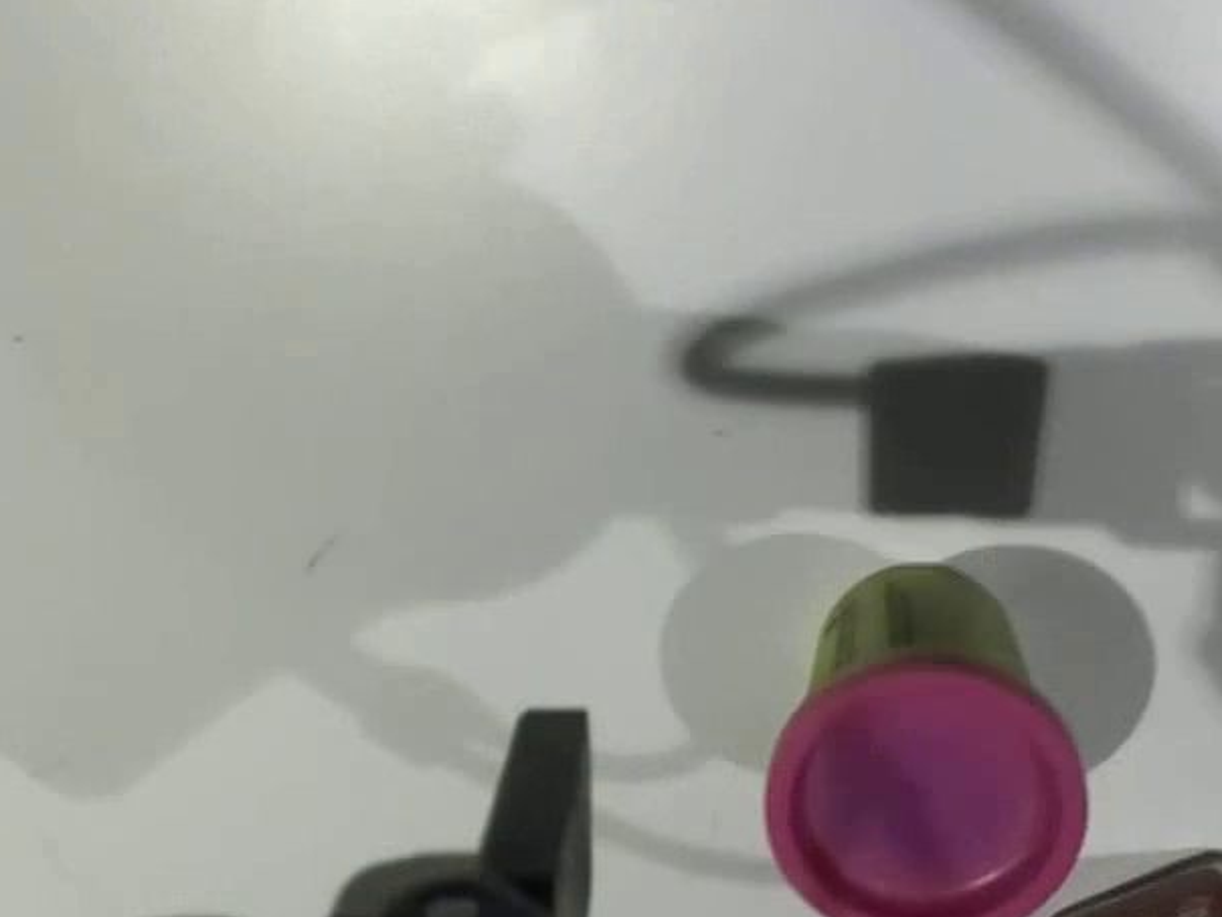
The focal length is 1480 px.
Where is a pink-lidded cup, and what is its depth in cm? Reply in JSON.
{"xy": [927, 802], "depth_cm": 23.9}
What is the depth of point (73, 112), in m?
0.26
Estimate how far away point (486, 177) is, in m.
0.25
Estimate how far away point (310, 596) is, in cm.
29.1
